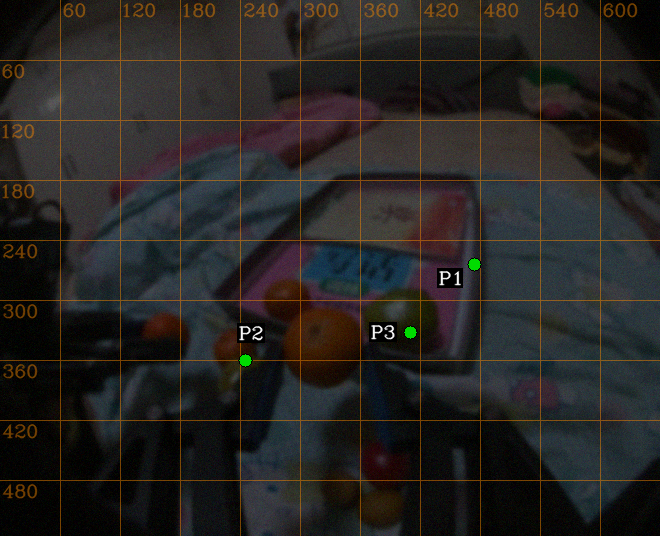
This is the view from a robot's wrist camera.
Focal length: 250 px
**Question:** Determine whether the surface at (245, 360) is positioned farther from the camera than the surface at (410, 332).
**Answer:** Yes.

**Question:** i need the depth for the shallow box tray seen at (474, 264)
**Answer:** About 7.7 inches.

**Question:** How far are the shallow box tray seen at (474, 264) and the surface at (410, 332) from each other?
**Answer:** About 4.0 inches.

